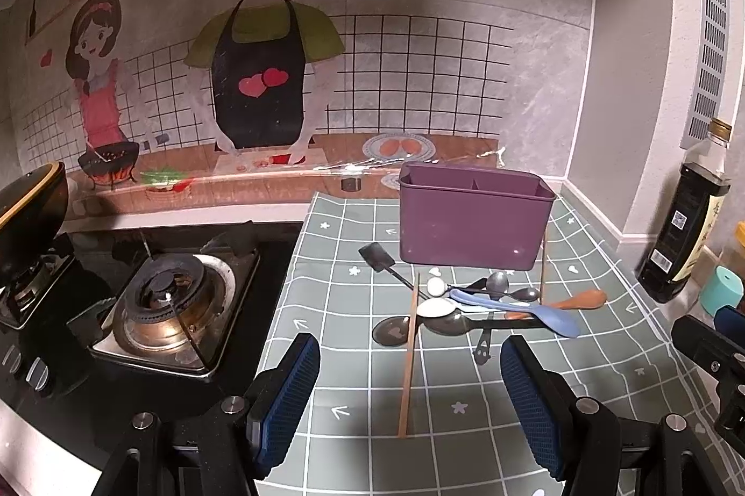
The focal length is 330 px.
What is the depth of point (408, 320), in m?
0.344
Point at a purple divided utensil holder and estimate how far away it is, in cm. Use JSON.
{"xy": [460, 214], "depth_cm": 38.1}
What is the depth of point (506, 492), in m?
0.193
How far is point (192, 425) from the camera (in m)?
0.064
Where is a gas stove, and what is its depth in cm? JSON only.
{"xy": [191, 318], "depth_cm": 29.8}
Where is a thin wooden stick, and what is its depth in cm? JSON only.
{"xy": [414, 294], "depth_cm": 36.9}
